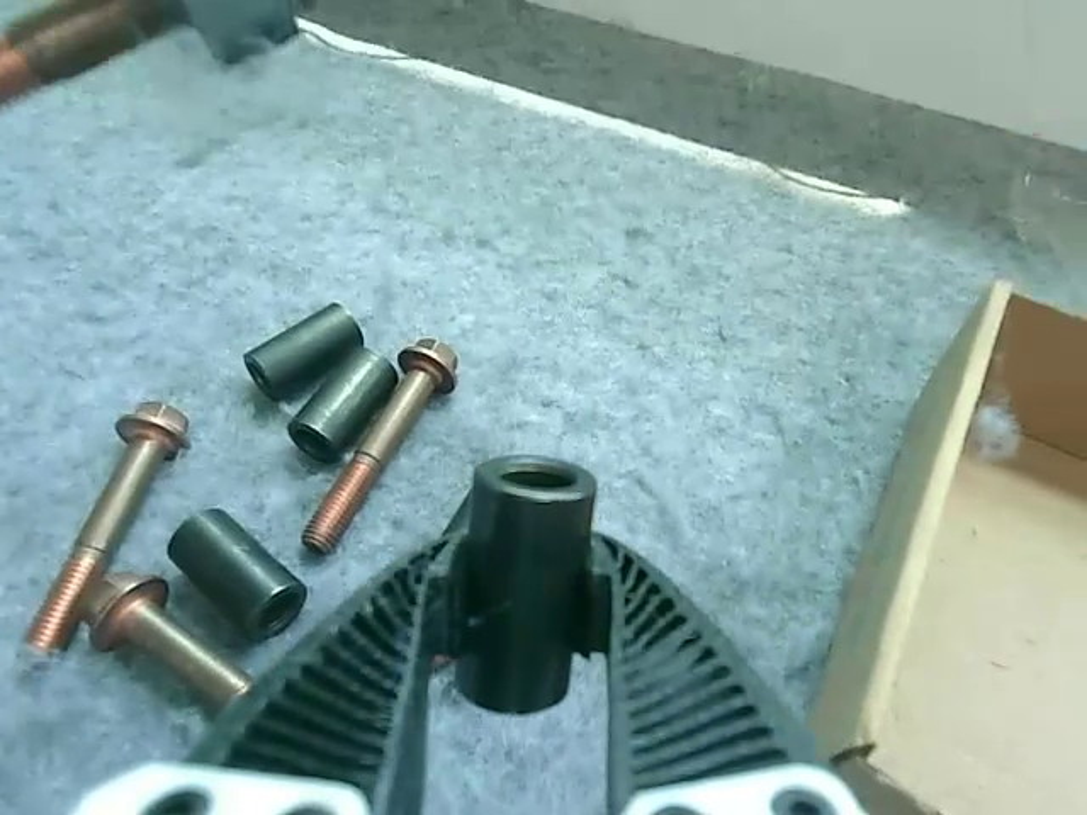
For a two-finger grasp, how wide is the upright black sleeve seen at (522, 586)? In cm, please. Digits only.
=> 2.1
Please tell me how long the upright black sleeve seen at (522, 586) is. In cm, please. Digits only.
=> 3.9
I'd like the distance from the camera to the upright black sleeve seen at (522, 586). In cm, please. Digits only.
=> 11.1
